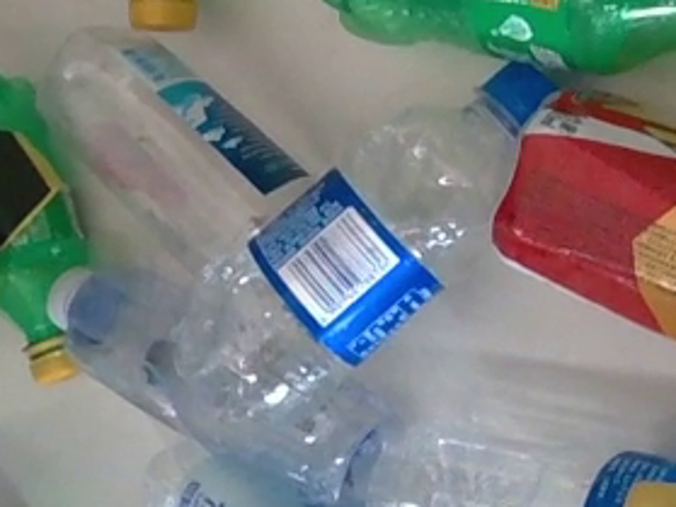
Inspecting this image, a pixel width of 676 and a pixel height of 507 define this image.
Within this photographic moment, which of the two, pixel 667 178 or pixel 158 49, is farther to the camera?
pixel 158 49

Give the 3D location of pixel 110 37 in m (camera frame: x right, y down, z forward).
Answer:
(-0.095, -0.090, 0.385)

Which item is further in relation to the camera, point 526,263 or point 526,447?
point 526,447

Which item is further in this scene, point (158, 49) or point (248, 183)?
point (158, 49)

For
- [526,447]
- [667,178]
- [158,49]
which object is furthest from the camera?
[158,49]

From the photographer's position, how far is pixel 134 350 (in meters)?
0.407

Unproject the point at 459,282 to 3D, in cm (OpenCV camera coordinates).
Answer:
(4.5, 1.0, 36.9)

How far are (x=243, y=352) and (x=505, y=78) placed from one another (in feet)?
0.415

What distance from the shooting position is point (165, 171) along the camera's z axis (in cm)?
37.0

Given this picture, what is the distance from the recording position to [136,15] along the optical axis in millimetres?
399

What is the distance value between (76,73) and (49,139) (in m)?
0.115

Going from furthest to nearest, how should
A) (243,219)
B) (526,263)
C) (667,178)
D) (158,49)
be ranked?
1. (158,49)
2. (243,219)
3. (526,263)
4. (667,178)

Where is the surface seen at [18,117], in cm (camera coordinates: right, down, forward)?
(-16.2, -6.9, 46.6)

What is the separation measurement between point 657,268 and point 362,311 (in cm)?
9.2

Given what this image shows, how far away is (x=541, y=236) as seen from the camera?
286mm

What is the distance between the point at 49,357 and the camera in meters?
0.458

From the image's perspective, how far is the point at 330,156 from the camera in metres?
0.398

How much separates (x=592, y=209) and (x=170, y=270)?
23.6cm

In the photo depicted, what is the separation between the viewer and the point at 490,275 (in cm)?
36.1

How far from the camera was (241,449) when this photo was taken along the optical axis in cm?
37.3

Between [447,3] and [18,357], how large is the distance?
35.2cm

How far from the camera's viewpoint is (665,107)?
31.9 centimetres
